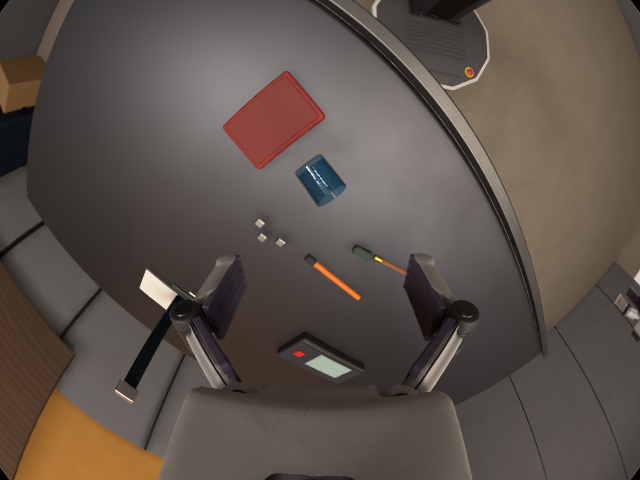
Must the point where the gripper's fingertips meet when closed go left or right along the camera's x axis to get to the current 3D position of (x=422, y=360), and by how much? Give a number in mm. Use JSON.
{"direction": "right", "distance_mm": 32}

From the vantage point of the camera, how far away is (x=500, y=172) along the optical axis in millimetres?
1131

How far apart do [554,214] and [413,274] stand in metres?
2.137

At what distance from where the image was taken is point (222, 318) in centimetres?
10.4

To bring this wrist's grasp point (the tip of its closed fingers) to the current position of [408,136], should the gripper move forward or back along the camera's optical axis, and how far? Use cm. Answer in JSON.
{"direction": "forward", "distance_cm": 20.4}

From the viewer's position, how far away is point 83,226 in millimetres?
445

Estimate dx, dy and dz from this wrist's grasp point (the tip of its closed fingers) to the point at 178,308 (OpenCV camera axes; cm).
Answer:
(-6.5, 1.2, -4.6)

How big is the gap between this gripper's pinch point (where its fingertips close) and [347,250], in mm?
316

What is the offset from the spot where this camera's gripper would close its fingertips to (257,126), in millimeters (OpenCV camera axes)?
(-98, -192, 191)

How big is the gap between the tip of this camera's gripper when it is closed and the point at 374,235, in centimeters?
31.1

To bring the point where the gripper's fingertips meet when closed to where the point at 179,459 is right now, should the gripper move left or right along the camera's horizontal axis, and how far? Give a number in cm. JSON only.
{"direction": "left", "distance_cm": 3.4}

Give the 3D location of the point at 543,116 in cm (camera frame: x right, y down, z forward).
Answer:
(146.6, -81.0, 89.9)

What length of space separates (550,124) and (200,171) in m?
1.965

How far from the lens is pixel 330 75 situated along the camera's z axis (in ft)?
0.981

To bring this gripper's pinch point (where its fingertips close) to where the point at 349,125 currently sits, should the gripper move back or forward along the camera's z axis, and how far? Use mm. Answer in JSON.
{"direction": "forward", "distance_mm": 202}

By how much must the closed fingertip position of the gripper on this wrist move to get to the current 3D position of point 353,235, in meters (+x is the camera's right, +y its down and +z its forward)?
(0.059, -0.026, 0.296)

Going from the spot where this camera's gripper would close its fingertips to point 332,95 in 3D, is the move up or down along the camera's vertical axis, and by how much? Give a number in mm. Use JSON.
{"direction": "up", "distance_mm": 239}

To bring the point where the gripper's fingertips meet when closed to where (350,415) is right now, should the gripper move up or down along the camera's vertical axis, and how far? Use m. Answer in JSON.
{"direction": "down", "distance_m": 0.021}

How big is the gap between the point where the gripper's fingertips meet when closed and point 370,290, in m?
0.385

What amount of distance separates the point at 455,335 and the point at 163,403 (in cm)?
184.9
